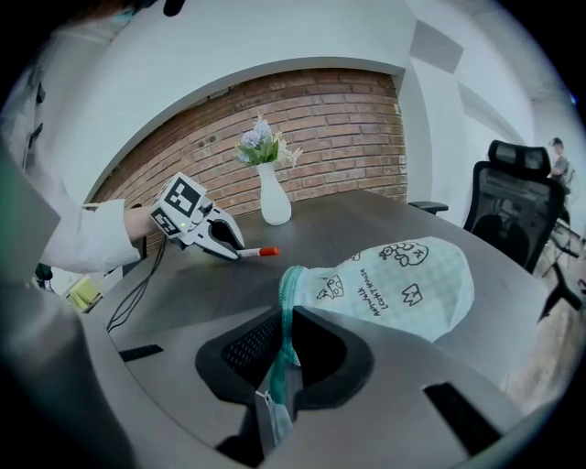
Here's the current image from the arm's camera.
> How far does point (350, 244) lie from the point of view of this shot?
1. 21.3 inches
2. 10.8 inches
2
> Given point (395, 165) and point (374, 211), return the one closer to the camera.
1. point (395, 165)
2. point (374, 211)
2
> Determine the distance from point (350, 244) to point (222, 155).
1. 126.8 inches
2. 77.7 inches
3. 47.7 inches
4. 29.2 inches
4
